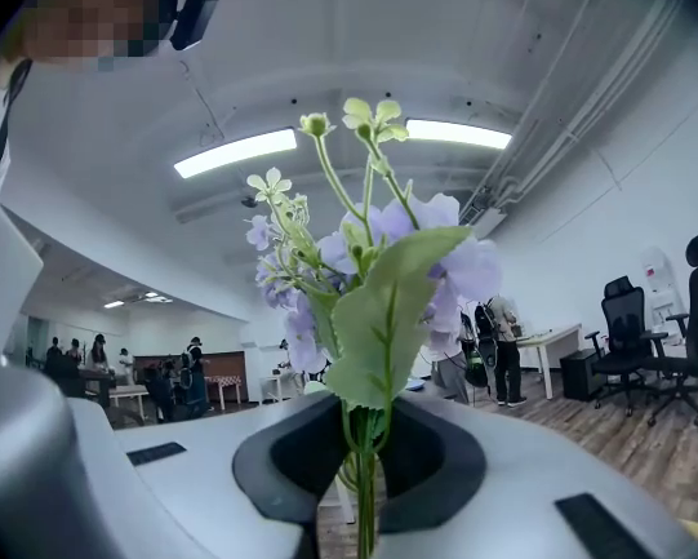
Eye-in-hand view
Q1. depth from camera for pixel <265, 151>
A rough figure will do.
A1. 165 cm.

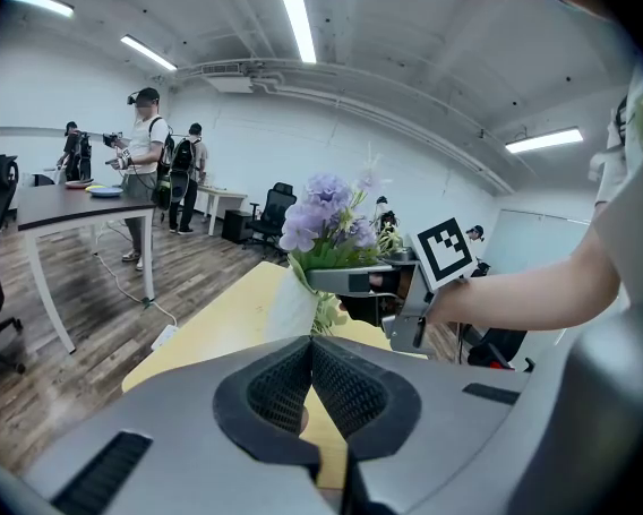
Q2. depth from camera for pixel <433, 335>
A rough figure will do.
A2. 218 cm.

